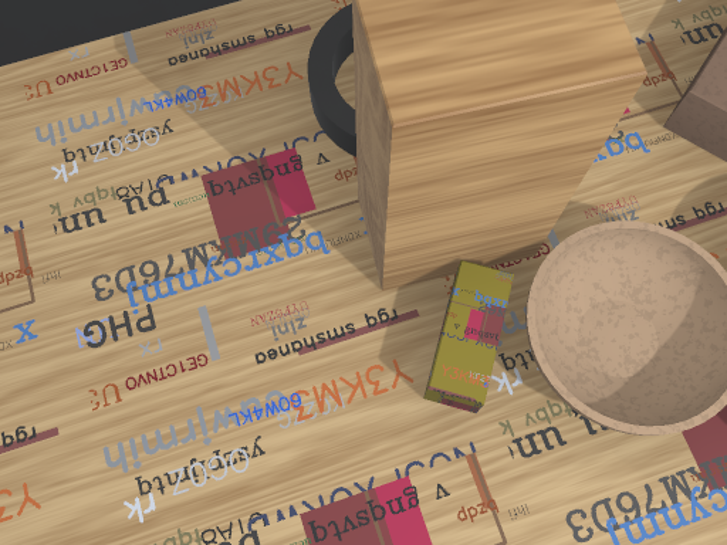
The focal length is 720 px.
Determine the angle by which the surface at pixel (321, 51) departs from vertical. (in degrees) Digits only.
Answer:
90
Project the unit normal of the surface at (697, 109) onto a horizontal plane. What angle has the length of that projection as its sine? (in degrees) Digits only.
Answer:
90
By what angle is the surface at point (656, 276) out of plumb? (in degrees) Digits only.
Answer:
54
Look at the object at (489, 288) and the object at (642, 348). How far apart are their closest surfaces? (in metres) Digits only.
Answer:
0.009
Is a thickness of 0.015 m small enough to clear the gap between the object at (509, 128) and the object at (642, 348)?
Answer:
Nope.
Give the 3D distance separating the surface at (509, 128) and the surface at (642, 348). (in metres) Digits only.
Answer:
0.186
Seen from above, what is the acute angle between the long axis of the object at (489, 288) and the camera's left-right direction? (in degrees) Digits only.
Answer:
74
